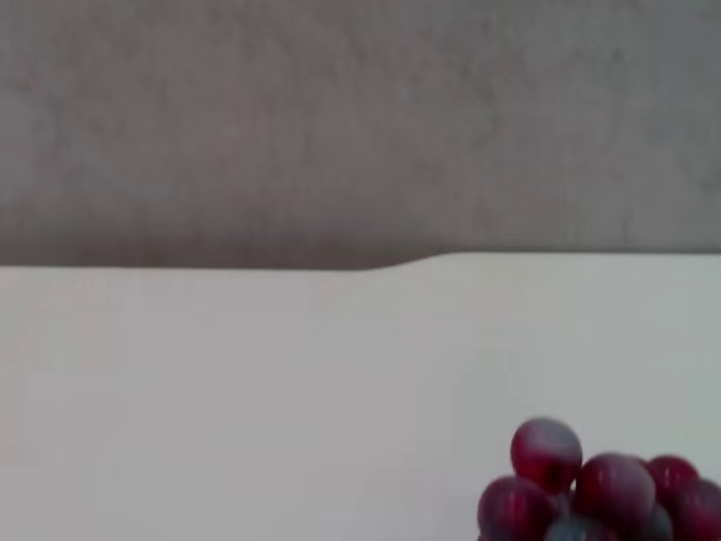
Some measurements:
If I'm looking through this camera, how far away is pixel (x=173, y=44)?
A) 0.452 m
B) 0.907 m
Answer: A)
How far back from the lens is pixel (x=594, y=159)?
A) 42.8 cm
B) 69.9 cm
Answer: A)
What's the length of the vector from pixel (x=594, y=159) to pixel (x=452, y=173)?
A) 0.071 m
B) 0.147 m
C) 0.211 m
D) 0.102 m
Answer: A)
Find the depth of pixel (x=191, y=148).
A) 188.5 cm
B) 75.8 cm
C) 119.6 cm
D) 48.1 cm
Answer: D)
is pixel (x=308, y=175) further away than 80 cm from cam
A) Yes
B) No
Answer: B)
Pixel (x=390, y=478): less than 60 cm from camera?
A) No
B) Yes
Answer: B)
